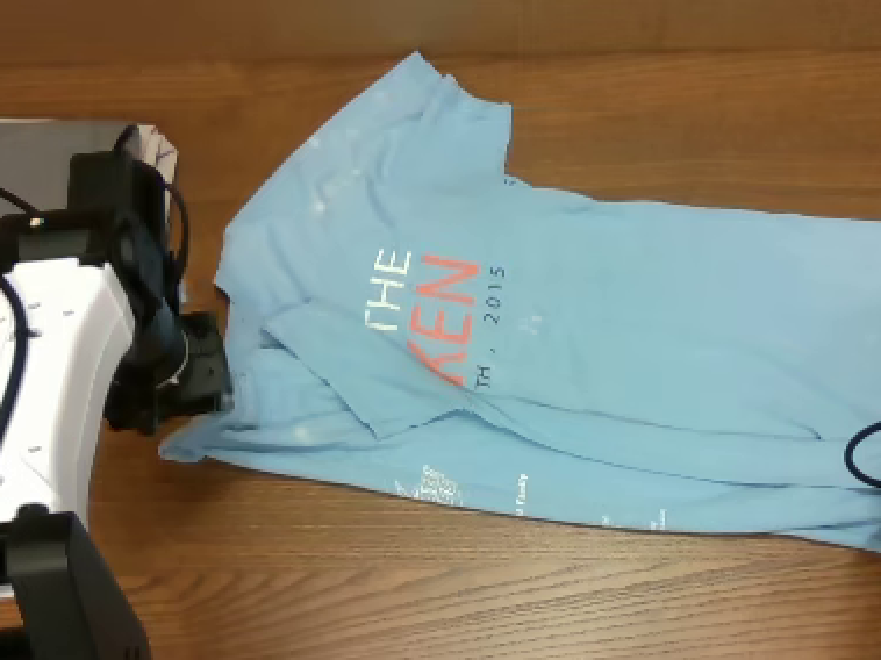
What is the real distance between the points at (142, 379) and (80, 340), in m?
0.181
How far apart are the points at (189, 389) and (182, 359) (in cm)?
2.9
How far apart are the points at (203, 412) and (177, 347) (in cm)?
7.3
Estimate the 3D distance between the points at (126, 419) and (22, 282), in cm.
20.5
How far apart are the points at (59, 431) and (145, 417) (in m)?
0.267
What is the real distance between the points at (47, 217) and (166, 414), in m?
0.198
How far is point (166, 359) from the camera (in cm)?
70.9
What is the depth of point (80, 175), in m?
0.671
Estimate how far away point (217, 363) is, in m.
0.764
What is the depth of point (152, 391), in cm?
73.4
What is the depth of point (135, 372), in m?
0.709
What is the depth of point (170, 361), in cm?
71.7
